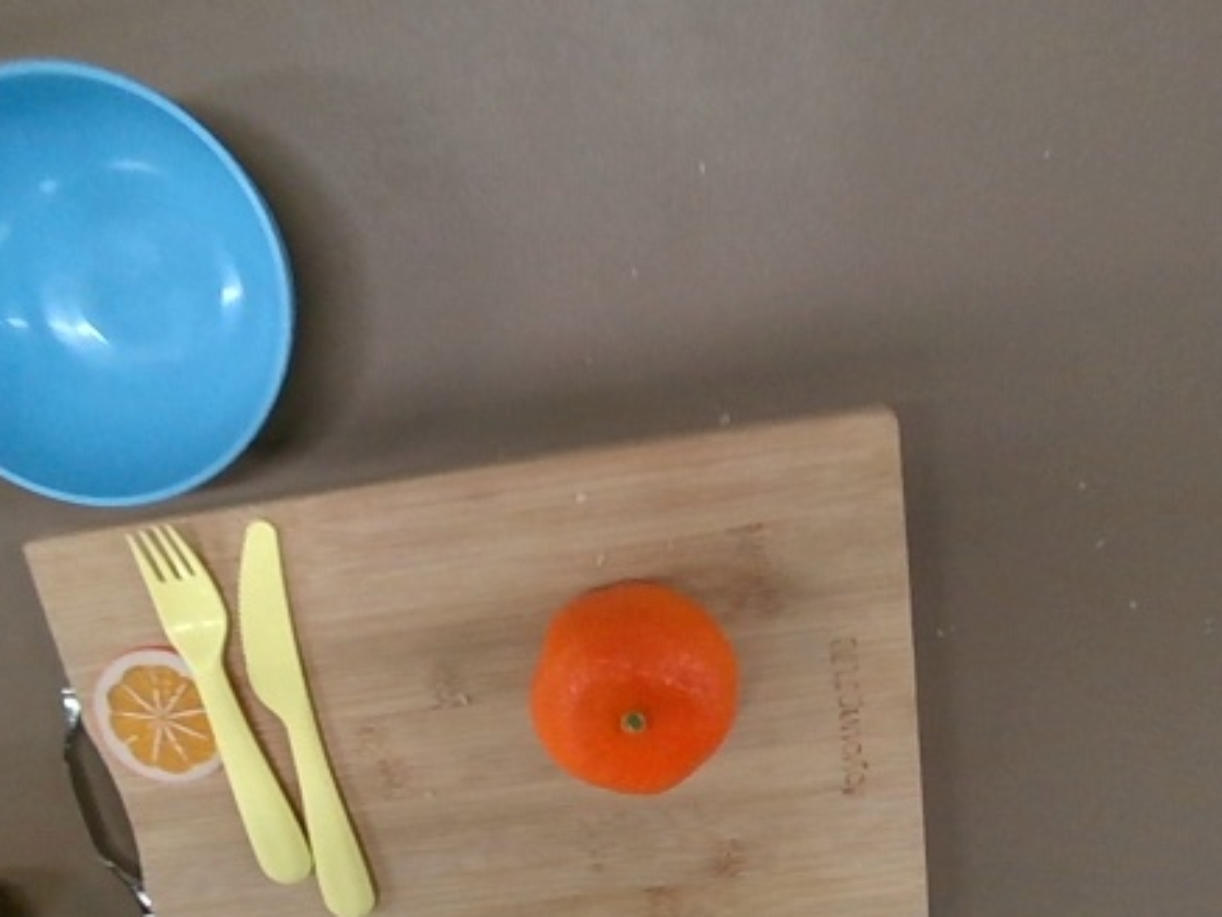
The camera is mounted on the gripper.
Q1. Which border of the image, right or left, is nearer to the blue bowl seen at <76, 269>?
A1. Left.

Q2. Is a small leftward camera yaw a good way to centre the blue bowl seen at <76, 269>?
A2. Yes.

